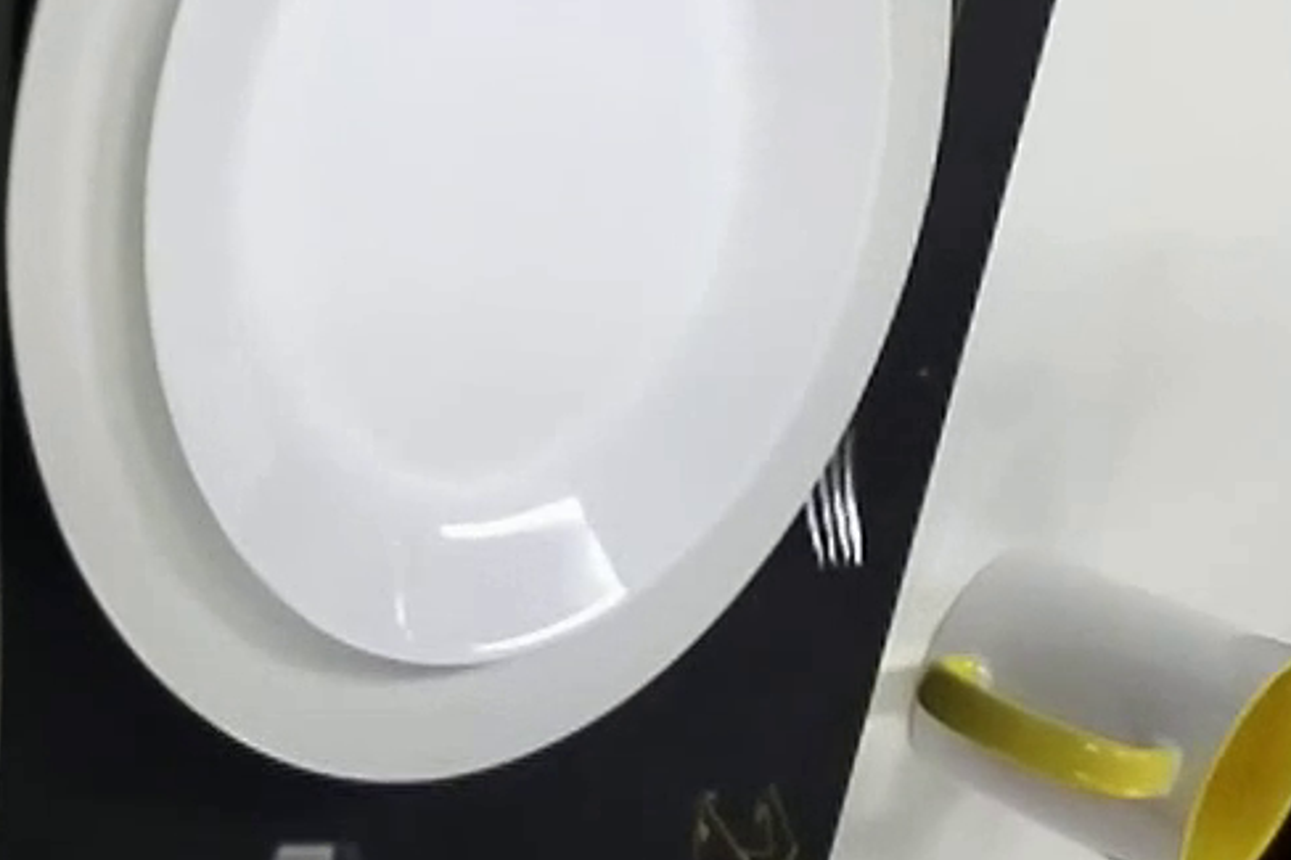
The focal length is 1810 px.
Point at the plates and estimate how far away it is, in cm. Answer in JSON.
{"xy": [517, 189], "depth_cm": 36.4}
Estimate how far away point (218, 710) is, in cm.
34.6
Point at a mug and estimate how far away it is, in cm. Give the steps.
Position in the image: (1149, 652)
Opposite edges: (1062, 822), (1172, 602)
Span in the image = sqrt((1172 - 1062)^2 + (822 - 602)^2) = 246 px
Actual span ≈ 7.7 cm
Distance from the camera = focal length * actual span / span in the image = 1810 * 7.7 / 246 = 56.7 cm
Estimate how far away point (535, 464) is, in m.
0.397
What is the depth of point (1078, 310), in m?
0.549
